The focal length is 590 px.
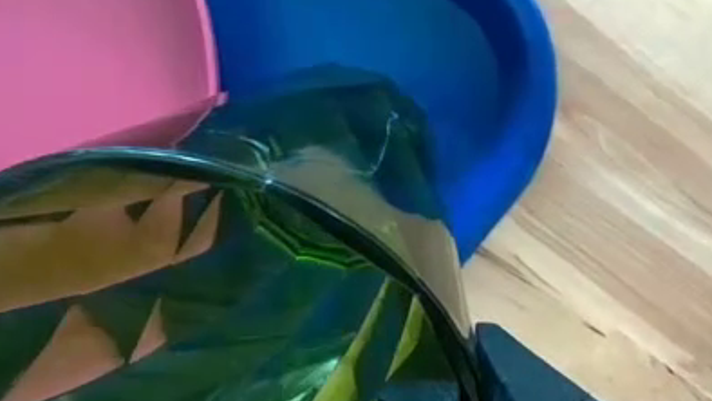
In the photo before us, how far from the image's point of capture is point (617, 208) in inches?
9.58

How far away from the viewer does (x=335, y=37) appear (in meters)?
0.26

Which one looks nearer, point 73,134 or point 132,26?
point 132,26

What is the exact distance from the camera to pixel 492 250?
0.26 m

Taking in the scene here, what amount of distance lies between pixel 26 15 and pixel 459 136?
210 mm

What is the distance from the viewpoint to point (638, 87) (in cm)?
23.2

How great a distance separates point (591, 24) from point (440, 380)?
0.652 feet

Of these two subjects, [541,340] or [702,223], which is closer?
[702,223]

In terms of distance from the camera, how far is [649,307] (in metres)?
0.25

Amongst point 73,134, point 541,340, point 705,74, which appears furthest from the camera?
point 73,134

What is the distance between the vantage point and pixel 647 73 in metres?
0.23

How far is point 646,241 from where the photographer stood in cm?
24.2

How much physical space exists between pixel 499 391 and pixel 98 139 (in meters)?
0.27

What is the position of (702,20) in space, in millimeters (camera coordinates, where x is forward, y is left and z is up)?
(221, -134, 70)

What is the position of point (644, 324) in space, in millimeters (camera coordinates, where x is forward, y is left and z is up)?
(250, -129, -55)

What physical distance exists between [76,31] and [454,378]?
273mm

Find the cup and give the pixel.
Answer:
[183,356]

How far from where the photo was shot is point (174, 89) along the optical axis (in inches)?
10.87
